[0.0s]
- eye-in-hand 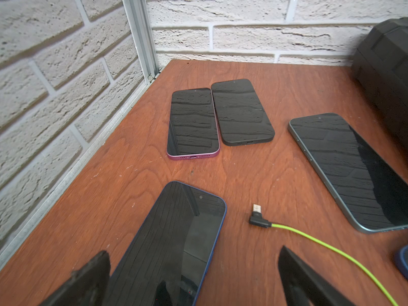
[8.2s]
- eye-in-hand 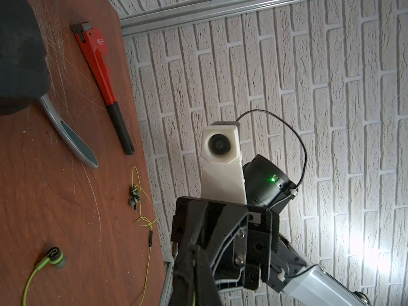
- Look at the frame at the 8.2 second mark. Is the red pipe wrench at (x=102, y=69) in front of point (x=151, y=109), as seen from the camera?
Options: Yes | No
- Yes
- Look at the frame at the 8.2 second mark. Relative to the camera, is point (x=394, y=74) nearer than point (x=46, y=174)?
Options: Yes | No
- No
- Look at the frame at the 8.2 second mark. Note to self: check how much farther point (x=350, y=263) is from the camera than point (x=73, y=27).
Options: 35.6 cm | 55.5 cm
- 35.6 cm
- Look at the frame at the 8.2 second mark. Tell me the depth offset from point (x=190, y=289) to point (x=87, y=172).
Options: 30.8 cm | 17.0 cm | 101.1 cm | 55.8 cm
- 17.0 cm
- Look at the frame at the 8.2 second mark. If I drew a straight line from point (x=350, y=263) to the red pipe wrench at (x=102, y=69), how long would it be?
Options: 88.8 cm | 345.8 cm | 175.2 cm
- 88.8 cm
